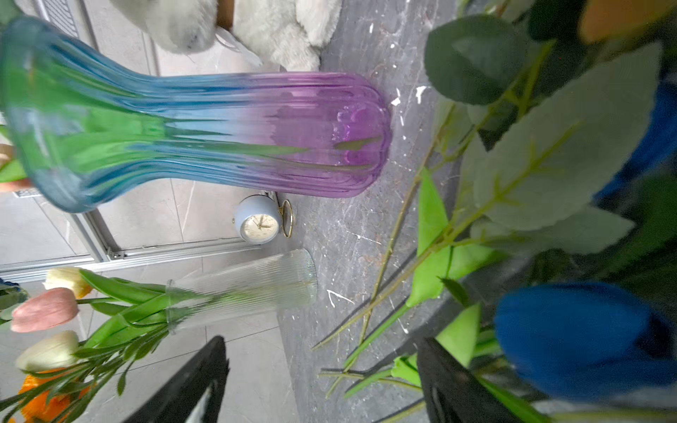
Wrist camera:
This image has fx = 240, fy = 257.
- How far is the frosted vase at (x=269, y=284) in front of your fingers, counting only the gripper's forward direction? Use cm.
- 20.1 cm
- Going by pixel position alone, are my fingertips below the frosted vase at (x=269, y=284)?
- Yes
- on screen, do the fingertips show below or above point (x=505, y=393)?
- Above
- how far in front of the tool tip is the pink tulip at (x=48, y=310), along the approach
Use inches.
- 4.0 in
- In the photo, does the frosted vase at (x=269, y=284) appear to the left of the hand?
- Yes
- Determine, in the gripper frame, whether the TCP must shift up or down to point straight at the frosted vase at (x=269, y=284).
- Down
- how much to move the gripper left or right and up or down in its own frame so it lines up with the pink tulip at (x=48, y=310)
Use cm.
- Left 27.5 cm; down 9.7 cm
